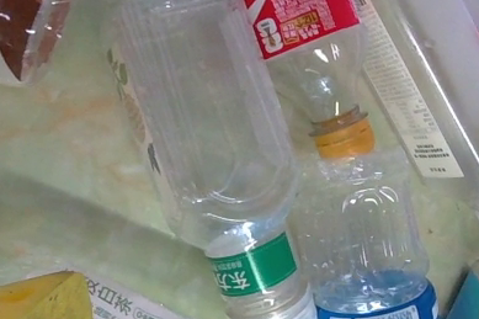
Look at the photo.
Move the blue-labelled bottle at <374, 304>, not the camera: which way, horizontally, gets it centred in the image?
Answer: left
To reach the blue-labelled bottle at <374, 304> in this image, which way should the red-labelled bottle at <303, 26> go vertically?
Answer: down
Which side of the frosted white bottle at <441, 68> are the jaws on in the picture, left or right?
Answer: left
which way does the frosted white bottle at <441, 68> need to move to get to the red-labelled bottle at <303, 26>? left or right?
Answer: left
